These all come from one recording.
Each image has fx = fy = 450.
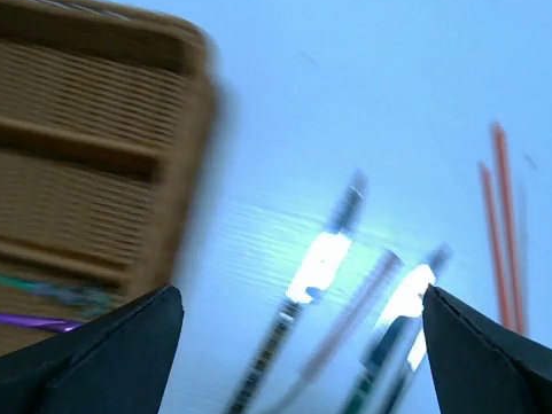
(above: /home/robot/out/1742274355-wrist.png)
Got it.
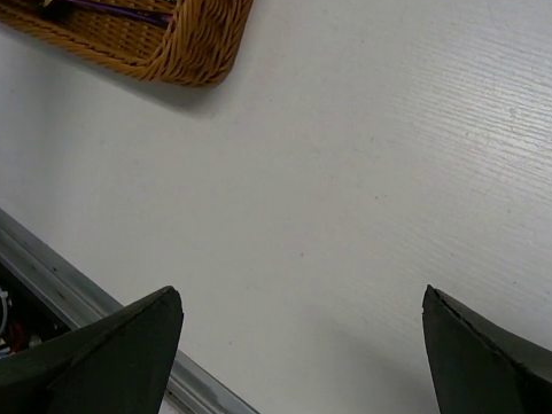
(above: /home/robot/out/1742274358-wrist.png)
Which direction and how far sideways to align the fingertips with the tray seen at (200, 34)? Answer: 84 mm to the left
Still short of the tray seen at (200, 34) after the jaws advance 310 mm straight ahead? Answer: No
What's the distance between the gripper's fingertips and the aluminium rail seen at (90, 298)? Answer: 386 mm
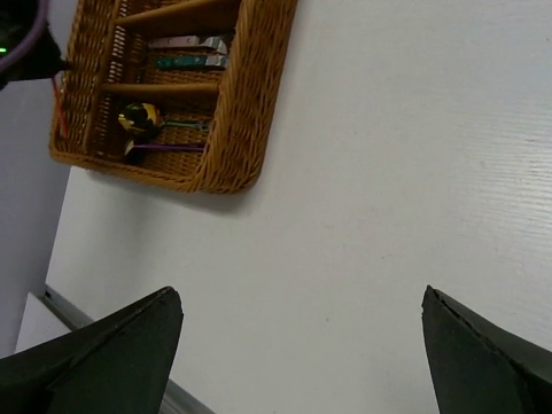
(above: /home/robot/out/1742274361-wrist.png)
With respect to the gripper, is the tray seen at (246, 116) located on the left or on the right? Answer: Left
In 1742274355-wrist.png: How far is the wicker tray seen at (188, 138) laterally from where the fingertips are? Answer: 87 mm to the left
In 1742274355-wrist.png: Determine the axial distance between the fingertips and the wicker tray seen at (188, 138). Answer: 176 mm
